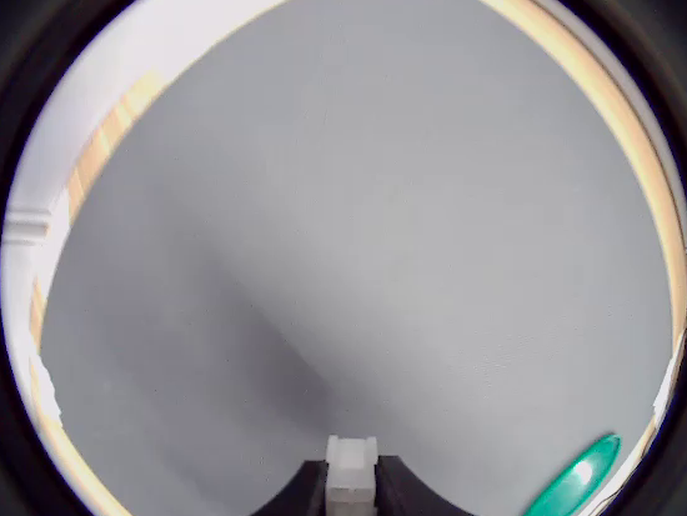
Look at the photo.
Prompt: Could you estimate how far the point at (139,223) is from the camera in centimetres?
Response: 10.9 cm

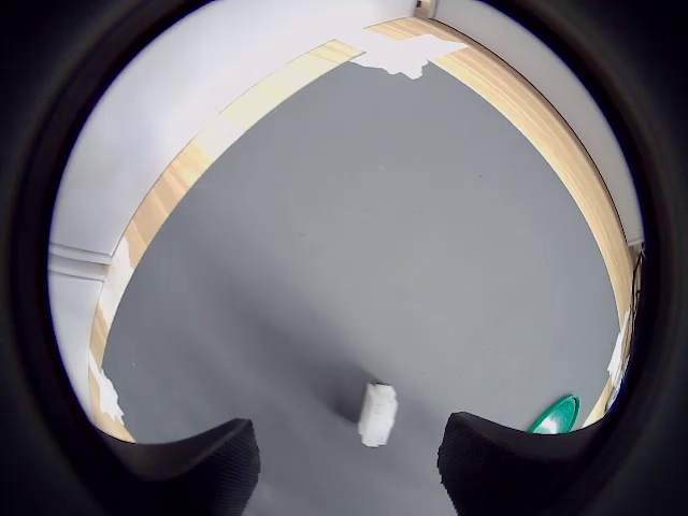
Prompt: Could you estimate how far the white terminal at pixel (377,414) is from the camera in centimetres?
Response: 10.8 cm

